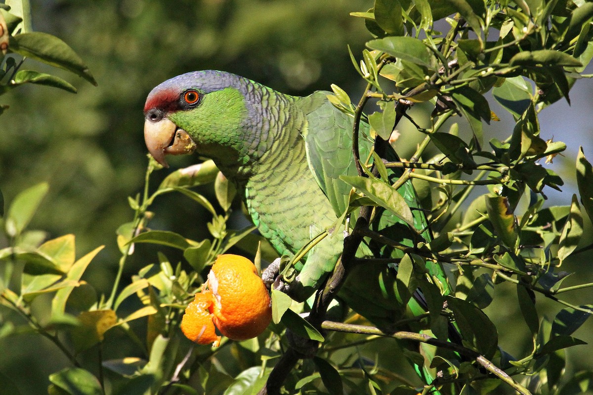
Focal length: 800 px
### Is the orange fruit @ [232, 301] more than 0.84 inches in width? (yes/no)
yes

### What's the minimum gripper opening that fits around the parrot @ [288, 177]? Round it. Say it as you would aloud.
four inches

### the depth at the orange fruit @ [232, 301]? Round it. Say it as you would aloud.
seventeen inches

